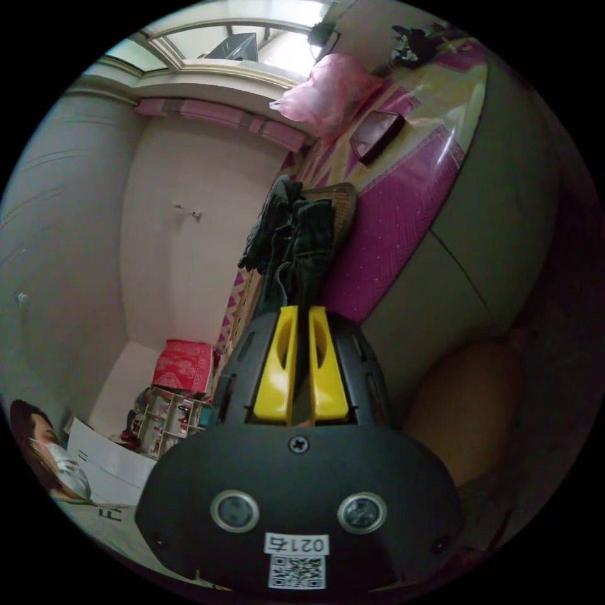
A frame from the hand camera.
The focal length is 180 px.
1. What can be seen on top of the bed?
There are dark folded clothes, a pink plastic bag, a dark reddish box-like item and a dark bundle near the window.
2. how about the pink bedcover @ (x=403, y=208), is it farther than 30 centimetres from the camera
nope
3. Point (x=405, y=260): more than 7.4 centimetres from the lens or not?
yep
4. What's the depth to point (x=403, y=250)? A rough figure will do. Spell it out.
nineteen centimetres
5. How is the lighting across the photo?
Bright by the window, dark on the right side
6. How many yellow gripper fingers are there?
Two
